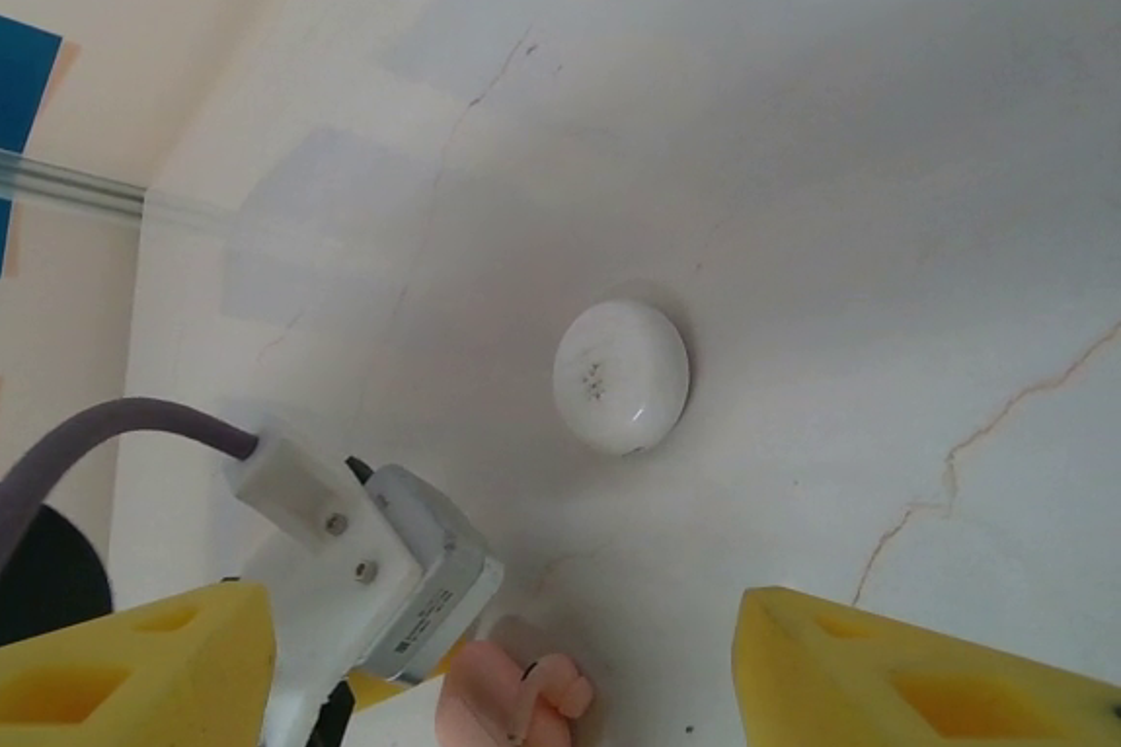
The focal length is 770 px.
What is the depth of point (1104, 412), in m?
0.152
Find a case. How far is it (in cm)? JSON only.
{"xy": [494, 718], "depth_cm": 25.1}
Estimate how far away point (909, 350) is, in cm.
18.4
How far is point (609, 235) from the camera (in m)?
0.272
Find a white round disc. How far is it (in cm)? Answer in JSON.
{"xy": [622, 377], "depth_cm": 22.8}
